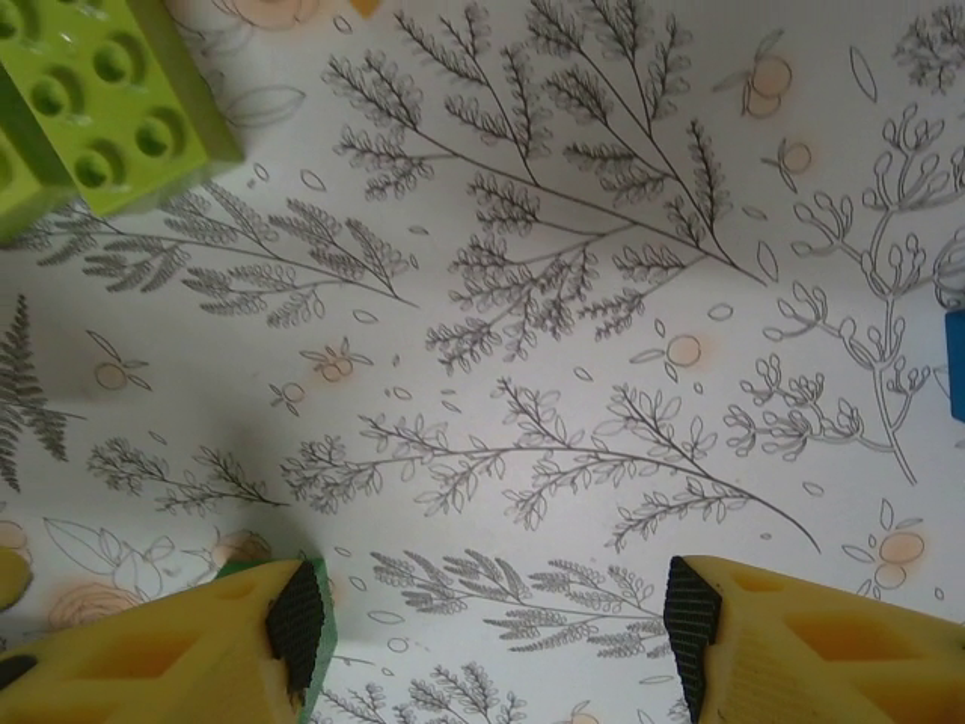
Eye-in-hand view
Prompt: remaining gripper advance to the green toy brick at 112,86? Give it in meters. Leave out the unit.
Response: 0.069

Prompt: Does the green toy brick at 112,86 appear on the left or right relative to the tool tip?
Response: left

Prompt: How should I move, left or right, to get my gripper in line with the green block at 35,181?
Response: left

Prompt: In the picture from the camera on the wrist, what's the up/down difference between the green toy brick at 112,86 and the gripper's direction line? Give it in meters. Leave out the unit. Positive means up.
Response: 0.072

Prompt: Looking at the wrist camera feed, what's the up/down separation between the green block at 35,181 and the gripper's pointing line? Give it in meters. Leave out the unit. Use signs: + is up.
Response: 0.053

Prompt: how much further forward from fingertips to the green block at 35,181
Give it in meters. Leave out the unit.
Response: 0.068

